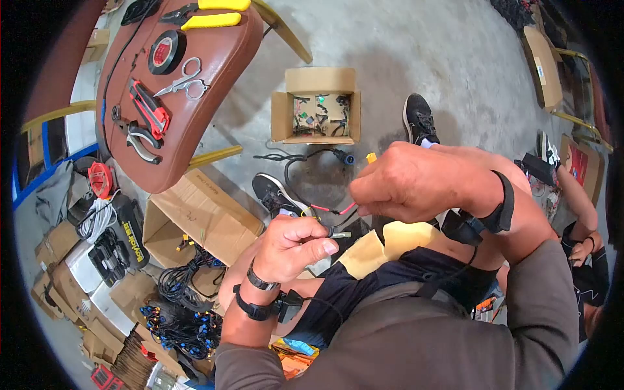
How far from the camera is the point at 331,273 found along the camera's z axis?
0.51 metres

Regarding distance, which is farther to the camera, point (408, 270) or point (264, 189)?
point (264, 189)

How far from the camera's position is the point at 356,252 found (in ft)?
1.73

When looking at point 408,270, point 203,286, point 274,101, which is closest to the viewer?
point 408,270

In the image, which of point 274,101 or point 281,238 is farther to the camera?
point 274,101

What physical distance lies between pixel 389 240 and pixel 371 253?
2.39 inches

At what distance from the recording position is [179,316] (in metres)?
0.91

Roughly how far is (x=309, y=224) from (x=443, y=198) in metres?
0.15

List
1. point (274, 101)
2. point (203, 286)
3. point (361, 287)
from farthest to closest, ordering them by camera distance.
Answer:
point (203, 286) → point (274, 101) → point (361, 287)

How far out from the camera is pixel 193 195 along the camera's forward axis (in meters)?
0.58

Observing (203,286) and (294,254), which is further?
(203,286)

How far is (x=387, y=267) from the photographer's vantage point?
1.423 feet

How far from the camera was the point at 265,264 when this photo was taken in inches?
9.16

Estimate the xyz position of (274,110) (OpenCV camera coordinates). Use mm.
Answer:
(-115, -236, 492)

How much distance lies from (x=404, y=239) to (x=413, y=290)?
148mm

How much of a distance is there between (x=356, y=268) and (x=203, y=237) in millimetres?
459

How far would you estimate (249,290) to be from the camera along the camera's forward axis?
0.27m

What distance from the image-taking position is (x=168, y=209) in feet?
1.66

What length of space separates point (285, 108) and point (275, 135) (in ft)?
0.30

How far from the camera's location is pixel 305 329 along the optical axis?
37.4cm

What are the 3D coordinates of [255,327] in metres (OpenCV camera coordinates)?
(-0.103, 0.219, 0.274)

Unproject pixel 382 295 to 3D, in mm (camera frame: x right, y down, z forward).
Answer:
(138, 205, 369)

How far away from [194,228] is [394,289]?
1.890 ft
